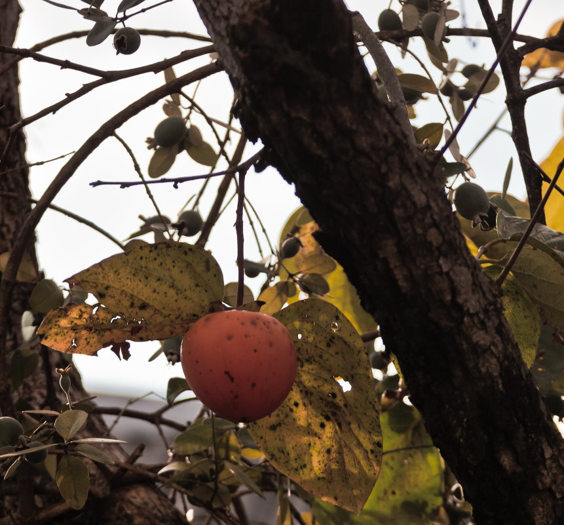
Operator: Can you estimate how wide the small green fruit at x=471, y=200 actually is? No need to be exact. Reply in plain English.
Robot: I'd put it at 2 cm.
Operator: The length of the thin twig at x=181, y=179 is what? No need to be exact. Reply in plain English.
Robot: Probably 10 cm.
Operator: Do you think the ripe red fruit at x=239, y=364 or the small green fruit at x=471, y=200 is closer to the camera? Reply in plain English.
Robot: The ripe red fruit sits closer.
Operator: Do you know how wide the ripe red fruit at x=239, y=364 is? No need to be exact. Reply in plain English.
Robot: Roughly 7 cm.
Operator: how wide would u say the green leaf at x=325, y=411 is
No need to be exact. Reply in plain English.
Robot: Best guess: 8 cm.
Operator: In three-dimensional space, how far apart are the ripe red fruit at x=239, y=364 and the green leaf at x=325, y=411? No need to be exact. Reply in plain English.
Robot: It's about 8 cm.
